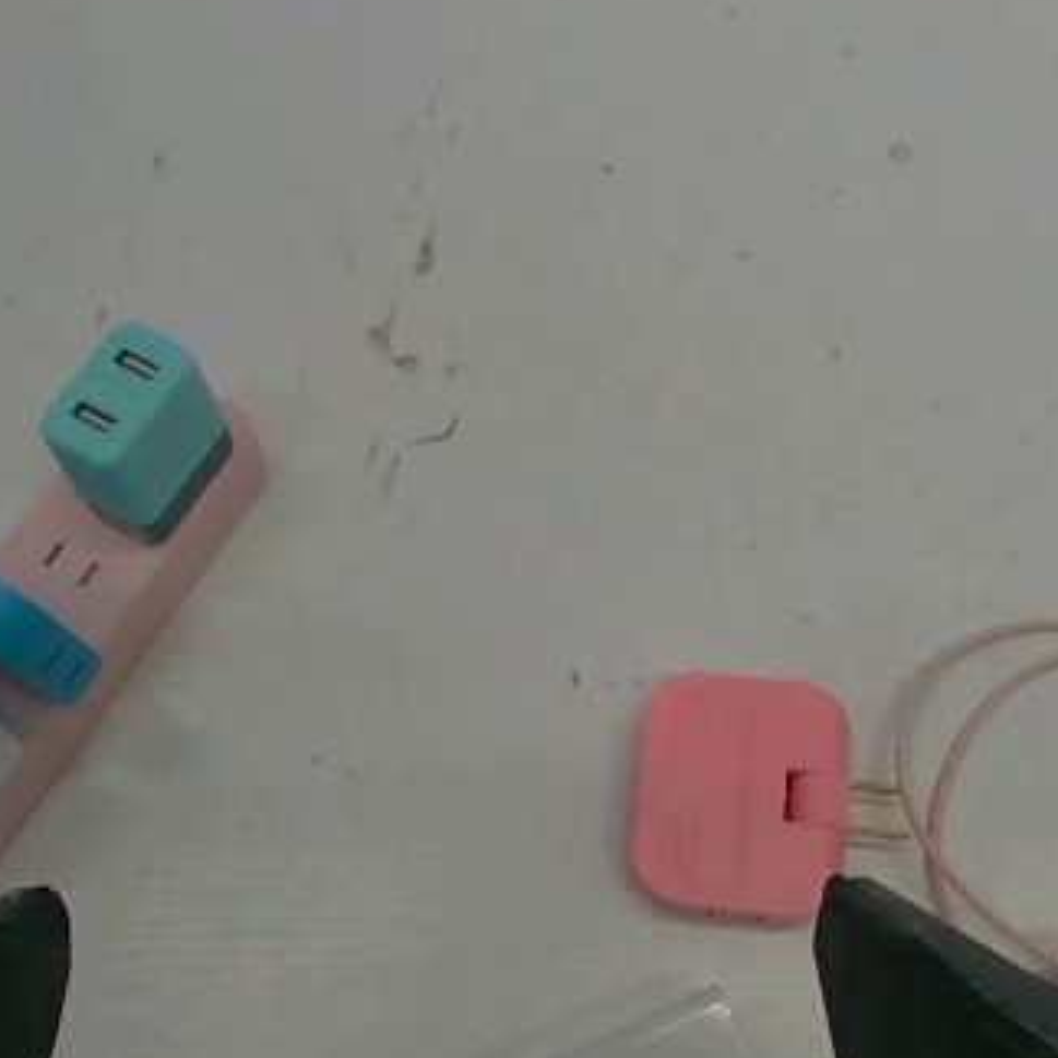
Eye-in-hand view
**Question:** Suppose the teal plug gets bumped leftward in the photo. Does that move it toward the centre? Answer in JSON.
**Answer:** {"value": "no"}

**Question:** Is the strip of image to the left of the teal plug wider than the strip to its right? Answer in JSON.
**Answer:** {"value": "no"}

